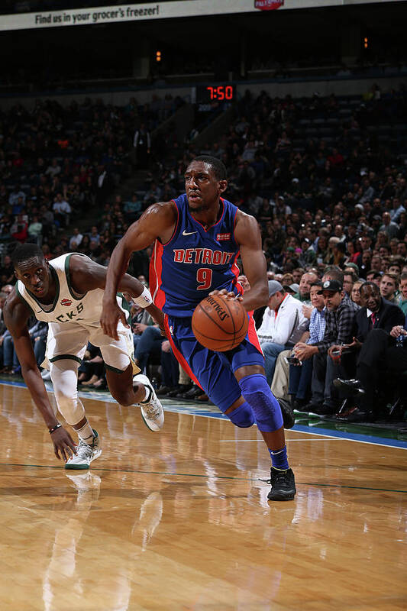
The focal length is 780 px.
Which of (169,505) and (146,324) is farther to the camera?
(146,324)

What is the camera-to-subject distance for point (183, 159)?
20906mm

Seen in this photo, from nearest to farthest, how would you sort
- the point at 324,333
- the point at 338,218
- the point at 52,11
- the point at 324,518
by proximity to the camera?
the point at 324,518 → the point at 324,333 → the point at 338,218 → the point at 52,11

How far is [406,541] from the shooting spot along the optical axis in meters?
3.40

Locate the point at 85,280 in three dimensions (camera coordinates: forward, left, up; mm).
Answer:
(4914, 742, 156)

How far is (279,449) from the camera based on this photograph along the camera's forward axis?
4.29m

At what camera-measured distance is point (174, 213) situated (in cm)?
439

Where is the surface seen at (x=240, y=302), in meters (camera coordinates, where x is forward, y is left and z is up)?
(4.02, -0.19, 0.01)

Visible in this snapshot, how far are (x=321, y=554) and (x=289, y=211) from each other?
41.0 ft

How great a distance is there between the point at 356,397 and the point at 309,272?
2100mm

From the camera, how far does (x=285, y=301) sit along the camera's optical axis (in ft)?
28.3

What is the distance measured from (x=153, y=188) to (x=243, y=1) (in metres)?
5.26

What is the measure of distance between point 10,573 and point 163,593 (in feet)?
1.97

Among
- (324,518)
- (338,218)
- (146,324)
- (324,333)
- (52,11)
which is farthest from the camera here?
(52,11)

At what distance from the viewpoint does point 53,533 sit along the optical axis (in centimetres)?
347

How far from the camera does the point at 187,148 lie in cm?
2175

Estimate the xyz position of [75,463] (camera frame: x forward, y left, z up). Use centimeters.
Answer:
(503, 82, -102)

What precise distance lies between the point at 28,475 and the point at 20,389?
565 cm

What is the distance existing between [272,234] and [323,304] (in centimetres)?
582

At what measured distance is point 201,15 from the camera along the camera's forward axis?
20.2m

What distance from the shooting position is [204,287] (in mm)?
4395

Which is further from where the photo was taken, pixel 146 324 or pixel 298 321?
pixel 146 324

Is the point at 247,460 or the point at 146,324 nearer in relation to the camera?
the point at 247,460
